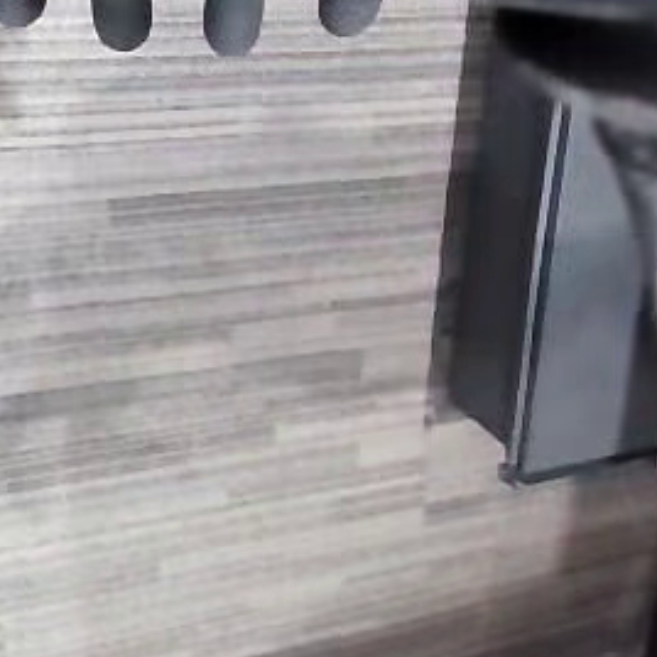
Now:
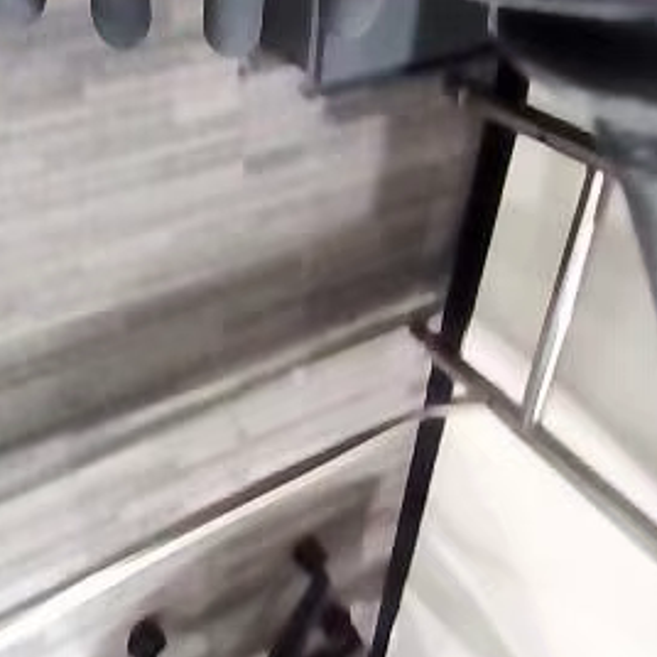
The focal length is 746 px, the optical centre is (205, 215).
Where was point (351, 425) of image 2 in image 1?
out of view
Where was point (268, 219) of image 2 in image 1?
[444, 569]
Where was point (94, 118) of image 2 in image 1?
[281, 459]
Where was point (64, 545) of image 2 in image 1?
out of view
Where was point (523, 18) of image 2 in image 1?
on the gripper
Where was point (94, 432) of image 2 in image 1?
out of view
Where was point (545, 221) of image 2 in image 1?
out of view
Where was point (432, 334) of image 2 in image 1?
out of view
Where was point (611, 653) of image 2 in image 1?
out of view
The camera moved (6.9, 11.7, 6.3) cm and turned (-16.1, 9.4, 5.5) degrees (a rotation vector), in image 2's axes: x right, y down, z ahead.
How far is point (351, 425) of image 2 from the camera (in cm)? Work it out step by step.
In image 1: out of view, so can't triangulate
Depth ≈ 112.7 cm
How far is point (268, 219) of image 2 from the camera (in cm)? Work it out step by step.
In image 1: (444, 569)
Lens distortion: small
With the camera's turn undone = (444, 569) rotated by (16.1, -9.4, -5.5) degrees = (320, 313)
Shift in y = 313 - 219 = 94 px
Pixels from centre = 313 - 215 = 98 px
Depth = (focal length × move down - pixels from centre × move ahead) / shift = (746 × 11.7 - 98 × 6.3) / 94 = (8728.2 - 617.4) / 94 = 8110.8 / 94 = 86.3 cm
